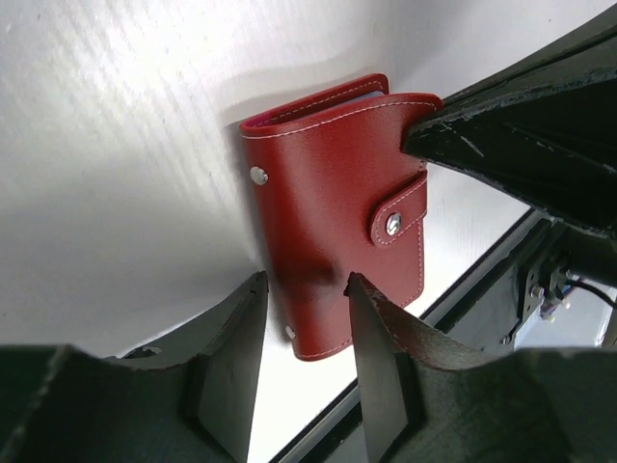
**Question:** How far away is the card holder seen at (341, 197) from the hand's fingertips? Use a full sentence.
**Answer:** The Euclidean distance from the gripper fingertips to the card holder seen at (341, 197) is 37 millimeters.

